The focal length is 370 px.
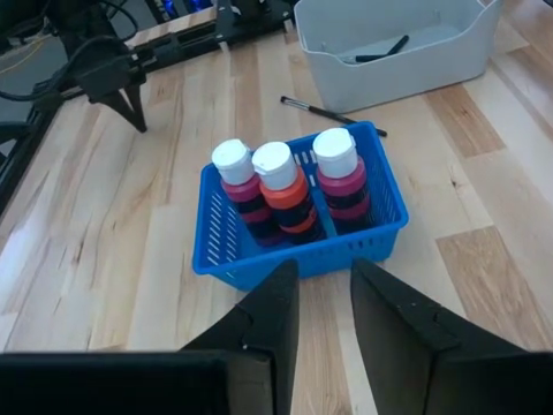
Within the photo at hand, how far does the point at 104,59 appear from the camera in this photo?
1.370ft

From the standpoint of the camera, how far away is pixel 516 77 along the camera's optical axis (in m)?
0.369

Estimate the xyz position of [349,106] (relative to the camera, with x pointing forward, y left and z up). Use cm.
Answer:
(40.3, -8.0, 10.9)

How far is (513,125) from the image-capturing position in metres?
0.333

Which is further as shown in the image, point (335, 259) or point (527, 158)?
point (527, 158)

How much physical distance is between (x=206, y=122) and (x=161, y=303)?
0.249 meters

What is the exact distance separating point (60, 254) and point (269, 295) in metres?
0.406

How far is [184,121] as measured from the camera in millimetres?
505

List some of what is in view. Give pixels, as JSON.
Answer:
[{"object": "rack", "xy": [270, 266]}]

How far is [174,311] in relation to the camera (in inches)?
12.59

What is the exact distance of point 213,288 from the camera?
0.323 metres

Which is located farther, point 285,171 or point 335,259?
point 335,259

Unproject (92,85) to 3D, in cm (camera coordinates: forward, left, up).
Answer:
(41.9, 20.2, 13.3)

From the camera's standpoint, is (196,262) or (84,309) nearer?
(196,262)

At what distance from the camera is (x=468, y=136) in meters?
0.341

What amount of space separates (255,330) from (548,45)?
1.570 feet

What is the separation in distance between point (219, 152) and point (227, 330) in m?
0.216

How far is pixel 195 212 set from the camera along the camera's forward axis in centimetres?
38.9
